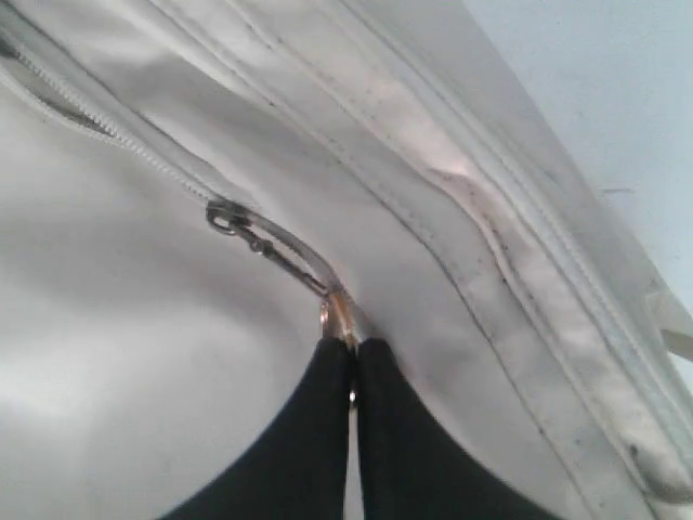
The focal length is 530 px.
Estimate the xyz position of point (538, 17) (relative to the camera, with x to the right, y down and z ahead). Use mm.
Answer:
(88, -99, 245)

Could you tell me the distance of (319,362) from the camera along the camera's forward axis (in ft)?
0.34

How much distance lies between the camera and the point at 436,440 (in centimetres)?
7.8

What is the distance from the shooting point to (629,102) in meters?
0.25

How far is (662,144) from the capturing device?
0.25 metres

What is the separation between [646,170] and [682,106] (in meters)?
0.03

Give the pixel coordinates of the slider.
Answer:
(225,220)

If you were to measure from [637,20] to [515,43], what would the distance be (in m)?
0.05

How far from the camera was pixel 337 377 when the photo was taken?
0.10 meters

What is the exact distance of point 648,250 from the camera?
0.834ft

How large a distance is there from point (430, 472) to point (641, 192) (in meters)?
0.23

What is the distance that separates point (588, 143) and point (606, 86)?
1.05 inches

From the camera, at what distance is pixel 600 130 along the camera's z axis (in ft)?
0.82

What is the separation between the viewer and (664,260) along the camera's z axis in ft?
0.83

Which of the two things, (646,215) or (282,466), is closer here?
(282,466)

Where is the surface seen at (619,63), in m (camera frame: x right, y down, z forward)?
(0.125, -0.078, 0.245)

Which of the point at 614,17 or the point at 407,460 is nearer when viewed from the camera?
the point at 407,460
